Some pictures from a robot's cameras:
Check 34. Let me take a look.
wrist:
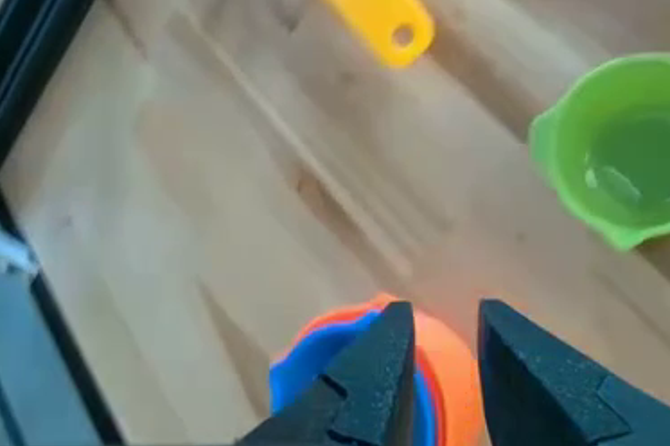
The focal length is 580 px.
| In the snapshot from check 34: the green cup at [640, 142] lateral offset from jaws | 8.8 centimetres to the right. |
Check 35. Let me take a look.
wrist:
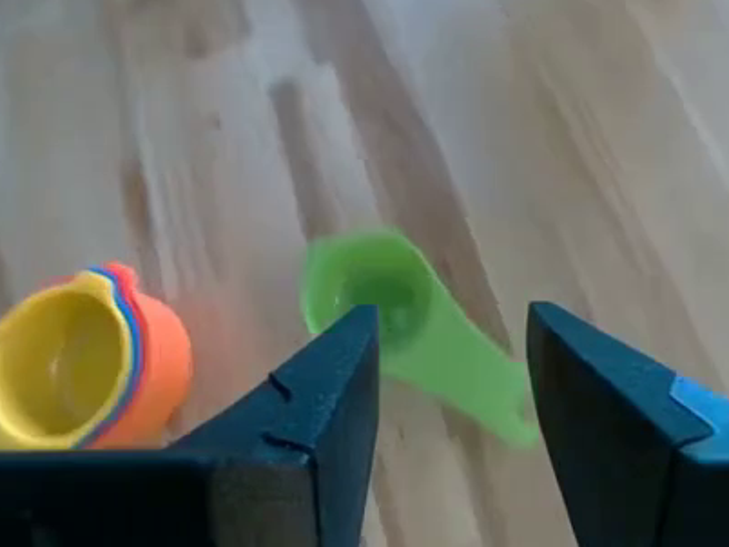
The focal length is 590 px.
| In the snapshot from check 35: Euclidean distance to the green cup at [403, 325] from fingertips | 19.4 centimetres. |
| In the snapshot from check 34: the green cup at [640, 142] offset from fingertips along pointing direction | 13.6 centimetres. |
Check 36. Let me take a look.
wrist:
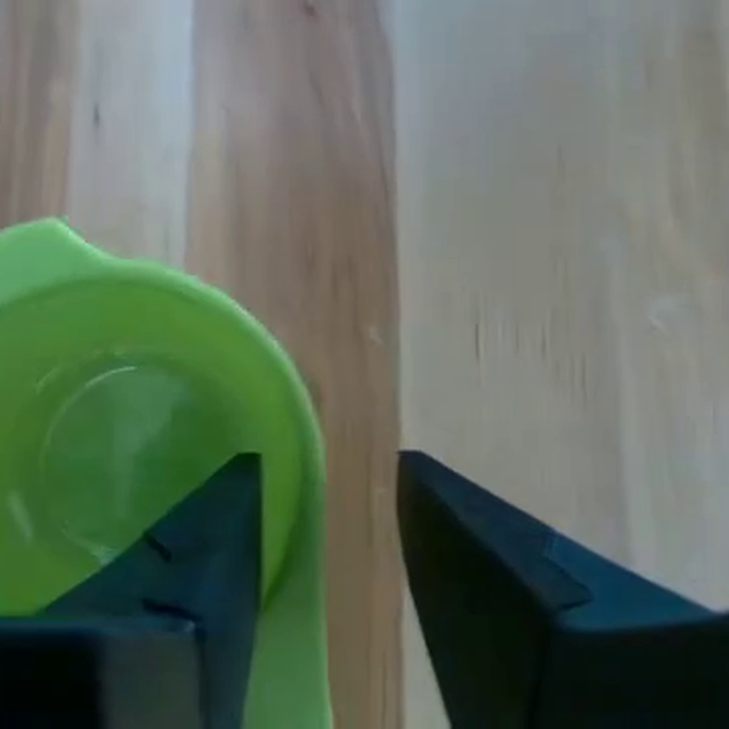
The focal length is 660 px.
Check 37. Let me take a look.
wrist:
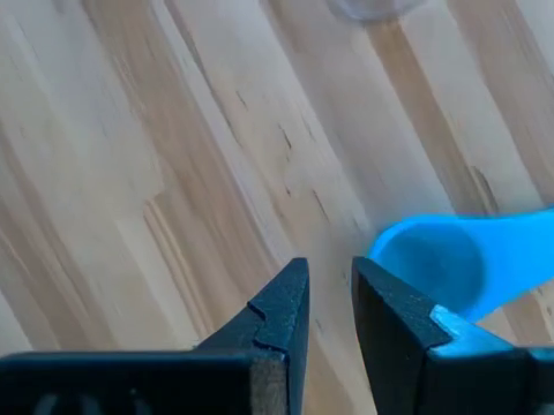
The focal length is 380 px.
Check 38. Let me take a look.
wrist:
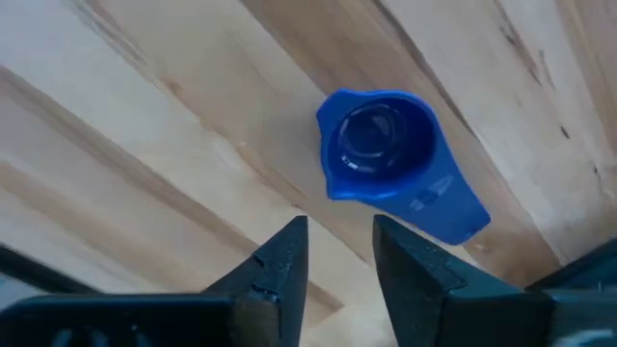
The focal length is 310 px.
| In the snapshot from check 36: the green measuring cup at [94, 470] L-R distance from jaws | 4.5 centimetres to the left. |
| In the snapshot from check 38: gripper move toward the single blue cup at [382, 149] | 2.4 centimetres to the right, 1.1 centimetres up, 5.9 centimetres forward. |
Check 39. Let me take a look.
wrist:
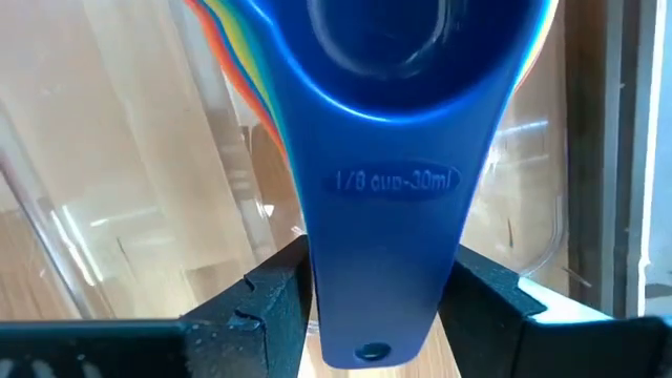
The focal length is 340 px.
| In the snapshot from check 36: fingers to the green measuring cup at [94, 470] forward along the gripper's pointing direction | 1.3 centimetres. |
